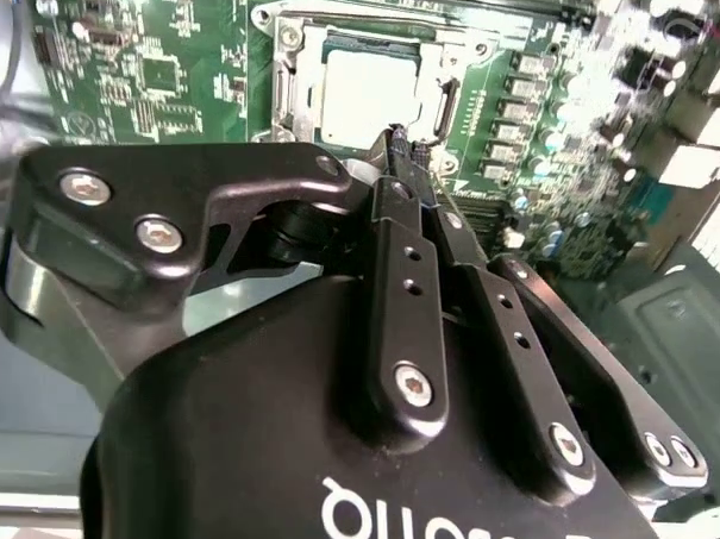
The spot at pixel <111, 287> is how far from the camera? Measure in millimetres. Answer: 71 millimetres
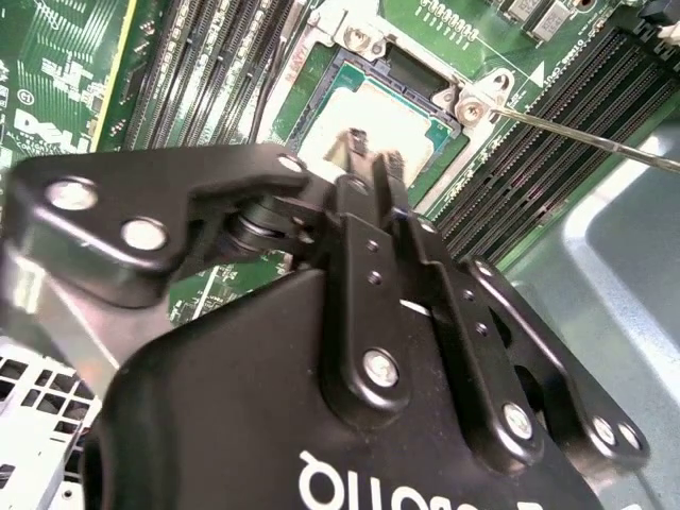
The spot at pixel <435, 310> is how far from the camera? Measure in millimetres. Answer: 101 millimetres
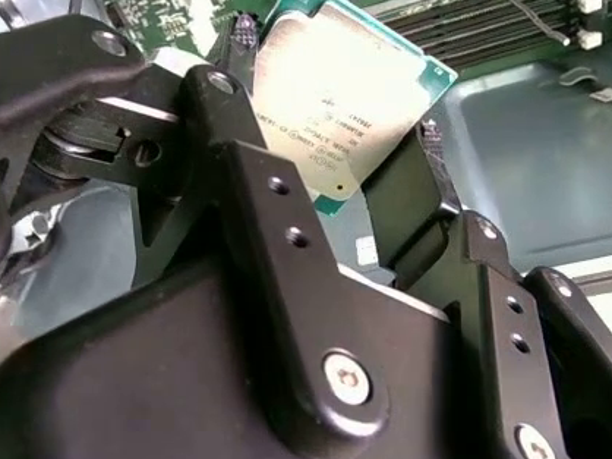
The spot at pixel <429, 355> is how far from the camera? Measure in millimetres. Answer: 92 millimetres
